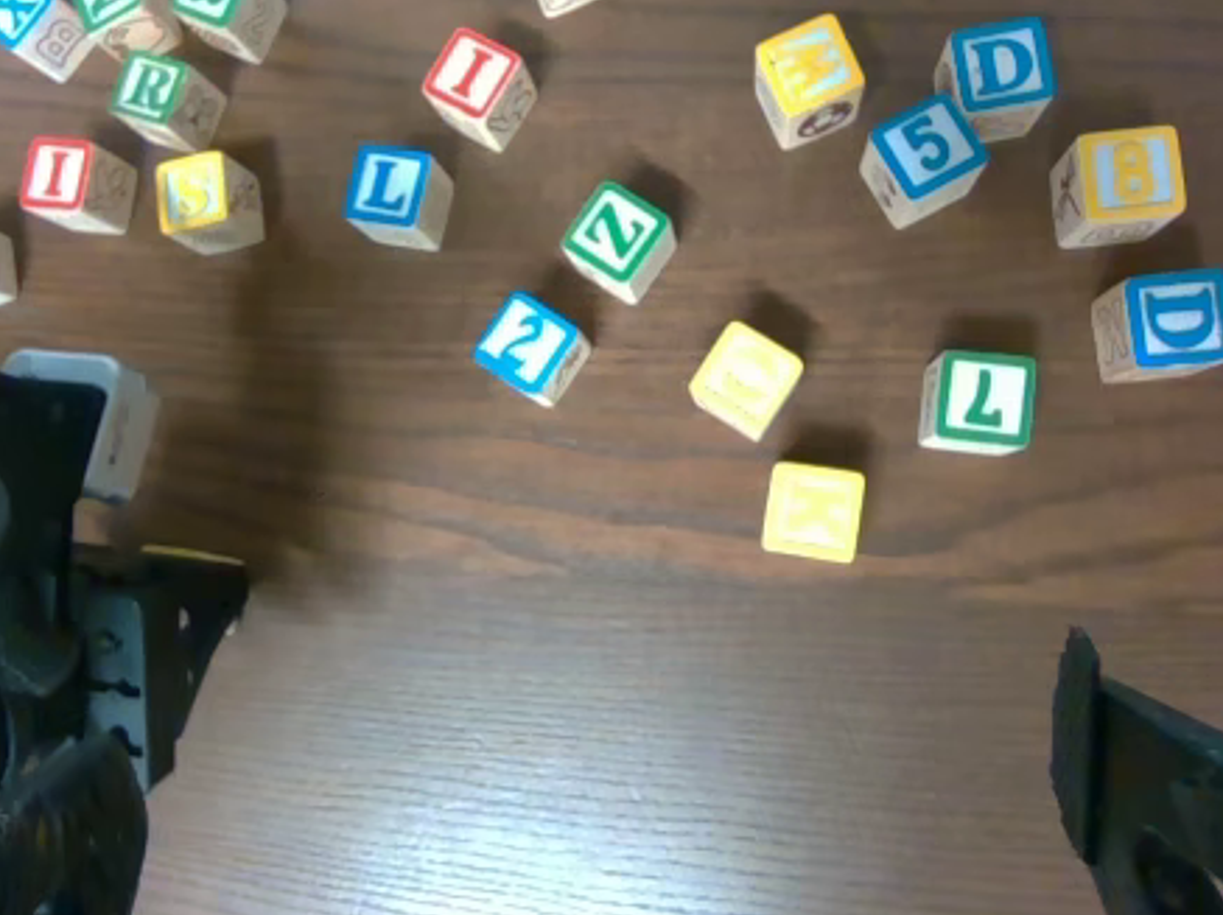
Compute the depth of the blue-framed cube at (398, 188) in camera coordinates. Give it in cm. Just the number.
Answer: 34.4
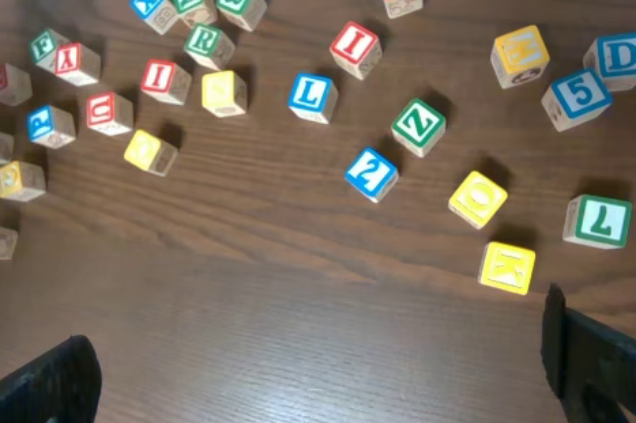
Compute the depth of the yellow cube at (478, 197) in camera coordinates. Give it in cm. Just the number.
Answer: 31.3
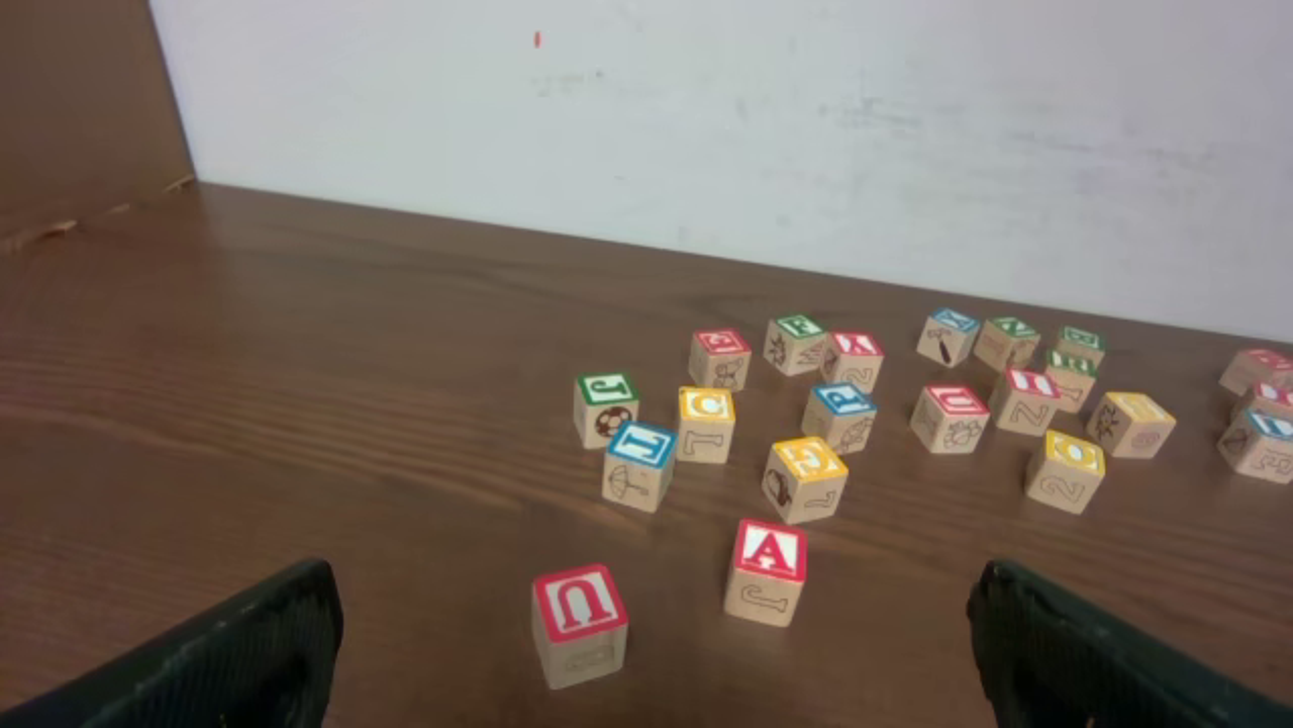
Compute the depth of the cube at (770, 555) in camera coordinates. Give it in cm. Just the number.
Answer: 28.0
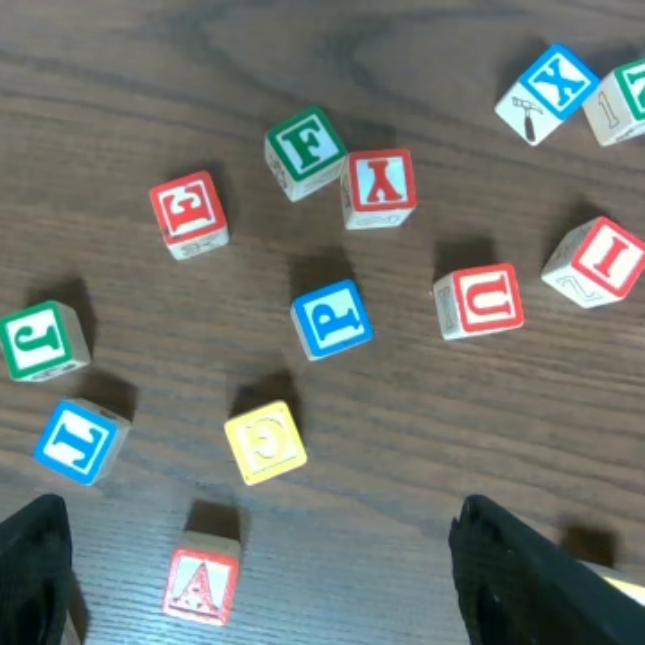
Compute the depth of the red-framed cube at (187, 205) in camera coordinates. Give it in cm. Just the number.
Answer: 27.4
